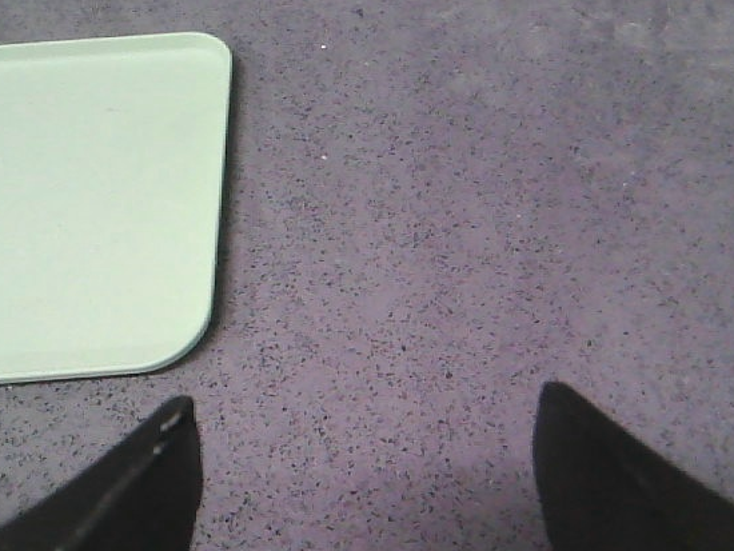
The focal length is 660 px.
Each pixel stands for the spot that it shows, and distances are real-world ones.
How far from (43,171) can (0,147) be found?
41 mm

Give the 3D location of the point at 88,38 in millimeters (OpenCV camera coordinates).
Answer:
(-211, -180, 497)

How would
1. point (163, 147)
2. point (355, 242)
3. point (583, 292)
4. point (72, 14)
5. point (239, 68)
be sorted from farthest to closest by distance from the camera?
point (72, 14)
point (239, 68)
point (163, 147)
point (355, 242)
point (583, 292)

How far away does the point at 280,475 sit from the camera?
12.09 inches

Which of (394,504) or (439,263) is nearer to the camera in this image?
(394,504)

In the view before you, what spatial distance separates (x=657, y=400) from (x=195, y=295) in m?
0.24

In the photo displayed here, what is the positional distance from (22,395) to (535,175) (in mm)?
310

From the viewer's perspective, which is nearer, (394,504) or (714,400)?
(394,504)

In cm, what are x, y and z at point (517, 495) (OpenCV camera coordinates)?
(6.7, 9.8, 29.8)

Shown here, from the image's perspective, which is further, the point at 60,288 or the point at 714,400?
the point at 60,288

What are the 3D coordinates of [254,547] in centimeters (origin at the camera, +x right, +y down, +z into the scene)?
(-4.9, 11.8, 29.1)

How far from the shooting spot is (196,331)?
1.099 feet

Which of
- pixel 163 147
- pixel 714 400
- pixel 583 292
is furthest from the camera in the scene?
pixel 163 147

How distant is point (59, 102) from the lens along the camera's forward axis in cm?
45.3

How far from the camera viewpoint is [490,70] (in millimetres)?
456

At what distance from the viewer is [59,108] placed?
44.9 cm

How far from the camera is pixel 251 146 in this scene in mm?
426

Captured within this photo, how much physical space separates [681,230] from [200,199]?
0.919 ft

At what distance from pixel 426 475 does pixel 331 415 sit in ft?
0.17

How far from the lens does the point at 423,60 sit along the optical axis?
1.529 ft

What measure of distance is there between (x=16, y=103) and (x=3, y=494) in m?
0.27

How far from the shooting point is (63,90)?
460 mm

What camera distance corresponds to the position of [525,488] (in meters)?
0.30
